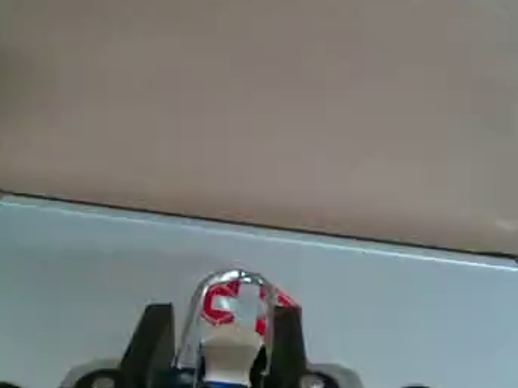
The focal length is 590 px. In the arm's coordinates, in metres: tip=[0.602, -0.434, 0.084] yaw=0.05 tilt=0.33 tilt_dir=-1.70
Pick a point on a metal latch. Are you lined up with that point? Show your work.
Metal latch: at (222, 379)
Where the gripper would land: (225, 337)
Error right in the picture ≈ 0.001 m
Error up in the picture ≈ 0.000 m
Picture right, in the arm's axes = (cos(yaw), sin(yaw)) = (cos(0.05), sin(0.05)) = (0.999, 0.050)
Picture up, in the arm's axes = (-sin(yaw), cos(yaw)) = (-0.050, 0.999)
Move = error right × picture right + error up × picture up = 0.001 × (0.999, 0.050) + 0.000 × (-0.050, 0.999) = (0.001, 0.000) m
Target = tip + move = (0.602, -0.434) + (0.001, 0.000) = (0.603, -0.434) m
Length of the move = √(0.001² + 0.000²) = 0.001 m
Lined up (within 0.02 m)? 0.001 < 0.02, so yes
